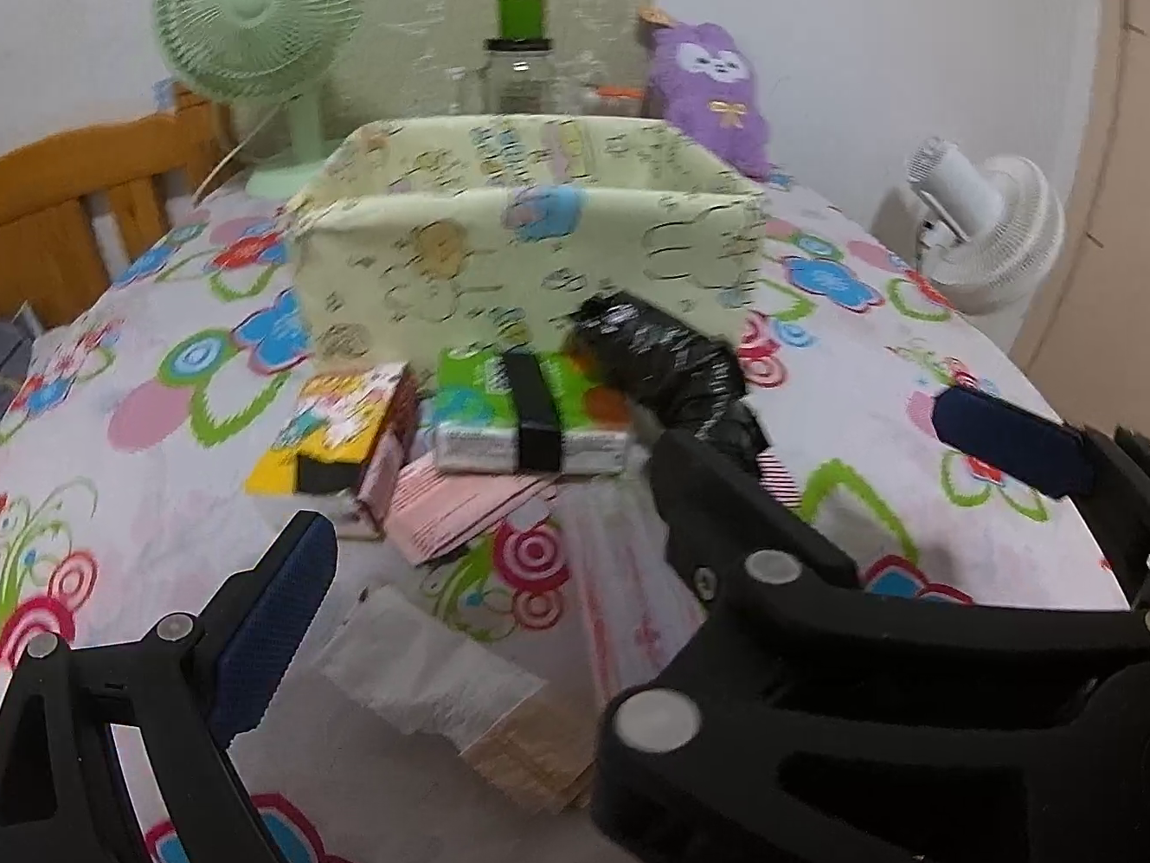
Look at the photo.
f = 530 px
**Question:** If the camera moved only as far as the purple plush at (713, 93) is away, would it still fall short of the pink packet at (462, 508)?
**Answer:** no

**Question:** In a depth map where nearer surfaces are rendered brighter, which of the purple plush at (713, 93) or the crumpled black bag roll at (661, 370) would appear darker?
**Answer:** the purple plush

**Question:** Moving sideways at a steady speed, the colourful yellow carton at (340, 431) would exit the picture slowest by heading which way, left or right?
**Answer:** right

